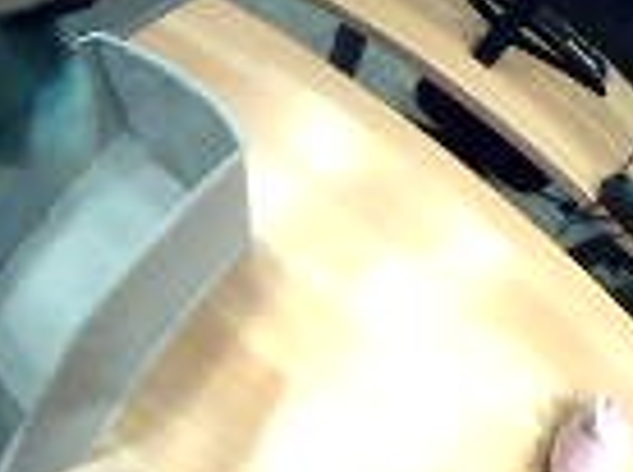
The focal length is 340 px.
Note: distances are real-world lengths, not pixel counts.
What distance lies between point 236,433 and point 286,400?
62 millimetres

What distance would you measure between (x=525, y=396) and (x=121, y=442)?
18.71 inches

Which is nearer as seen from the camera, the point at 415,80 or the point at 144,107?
the point at 144,107

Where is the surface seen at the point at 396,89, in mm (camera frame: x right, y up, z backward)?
(326, 662, -1458)

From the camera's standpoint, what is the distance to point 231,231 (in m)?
0.333

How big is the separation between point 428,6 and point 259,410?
0.651m

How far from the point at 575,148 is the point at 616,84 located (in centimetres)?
36.2

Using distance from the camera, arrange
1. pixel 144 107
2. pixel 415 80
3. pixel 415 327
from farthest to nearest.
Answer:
pixel 415 80 > pixel 415 327 > pixel 144 107

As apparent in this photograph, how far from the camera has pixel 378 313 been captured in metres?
0.380

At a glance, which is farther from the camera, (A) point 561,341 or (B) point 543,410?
(A) point 561,341

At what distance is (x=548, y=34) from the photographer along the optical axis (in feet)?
1.686

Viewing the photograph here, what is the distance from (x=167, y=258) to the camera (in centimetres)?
25.1

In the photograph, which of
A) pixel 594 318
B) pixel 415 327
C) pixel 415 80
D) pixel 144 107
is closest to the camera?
pixel 144 107

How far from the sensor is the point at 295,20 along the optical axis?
1.599 m

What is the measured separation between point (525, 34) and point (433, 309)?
1.800 ft

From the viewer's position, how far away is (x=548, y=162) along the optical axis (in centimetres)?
42.7

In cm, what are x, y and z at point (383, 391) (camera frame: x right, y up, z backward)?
(6.6, -16.9, -34.7)

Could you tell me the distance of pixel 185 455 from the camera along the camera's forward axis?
0.307m

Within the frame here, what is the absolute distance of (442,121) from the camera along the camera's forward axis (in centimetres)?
87.5

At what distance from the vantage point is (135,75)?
12.11 inches

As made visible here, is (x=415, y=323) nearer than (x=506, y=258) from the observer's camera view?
Yes

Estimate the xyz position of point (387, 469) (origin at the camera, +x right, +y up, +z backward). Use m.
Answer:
(0.064, -0.249, -0.314)

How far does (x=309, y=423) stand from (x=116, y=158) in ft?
1.239
